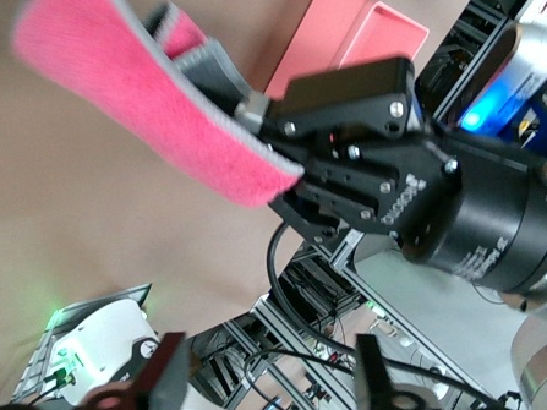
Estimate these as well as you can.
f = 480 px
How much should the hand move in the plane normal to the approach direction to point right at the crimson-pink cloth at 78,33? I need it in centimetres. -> 8.8 cm left, then 12.1 cm up
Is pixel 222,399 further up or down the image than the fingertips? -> down
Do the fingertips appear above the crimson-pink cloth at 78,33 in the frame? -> no
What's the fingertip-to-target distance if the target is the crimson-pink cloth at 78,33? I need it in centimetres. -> 15.9 cm
